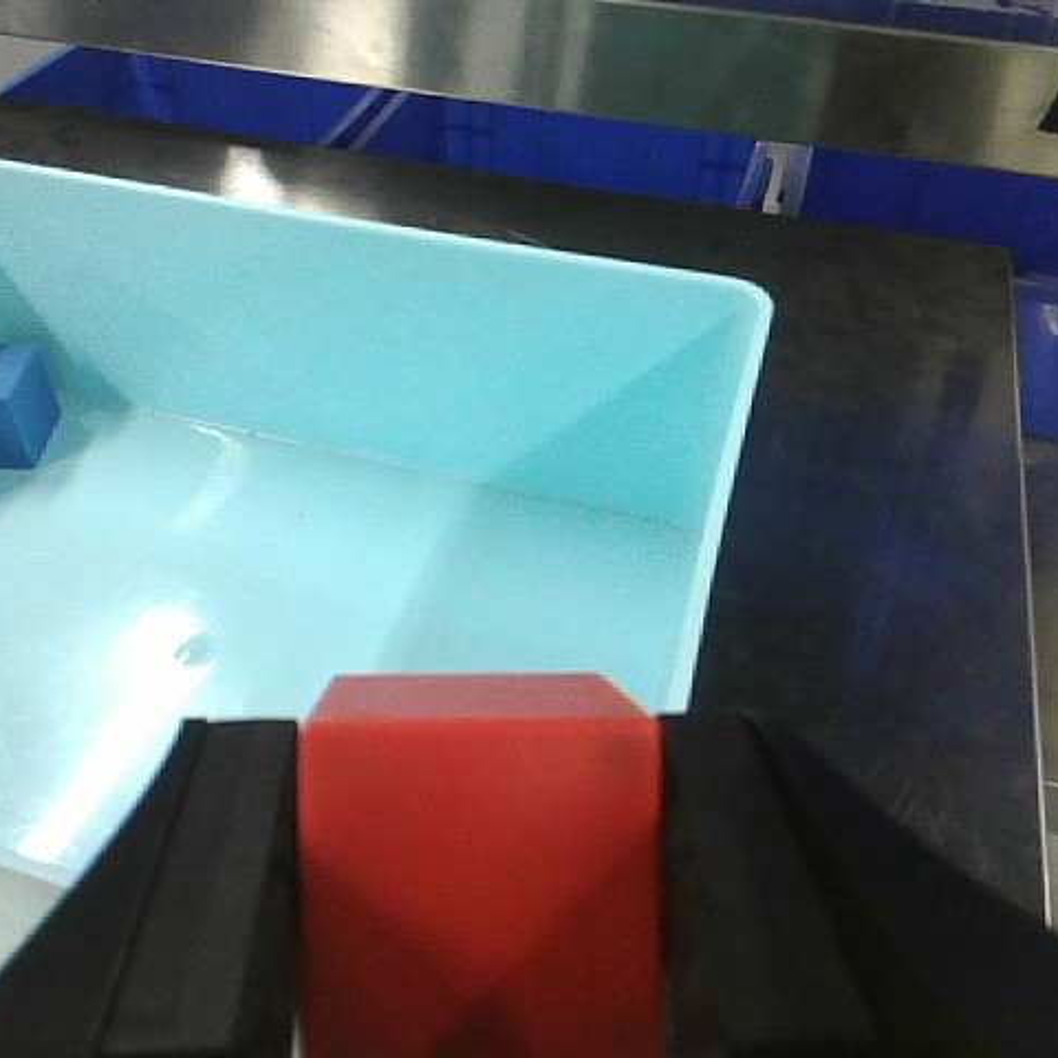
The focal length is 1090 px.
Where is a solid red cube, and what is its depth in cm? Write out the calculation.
Position in the image: (483, 810)
Endpoints: (303, 866), (657, 866)
Apparent size = 657 - 303 = 354 px
True size ≈ 3.2 cm
Depth = focal length * true size / apparent size = 1090 * 3.2 / 354 = 9.9 cm
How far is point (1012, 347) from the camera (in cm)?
50.2
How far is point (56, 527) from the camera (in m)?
0.408
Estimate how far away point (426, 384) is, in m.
0.402
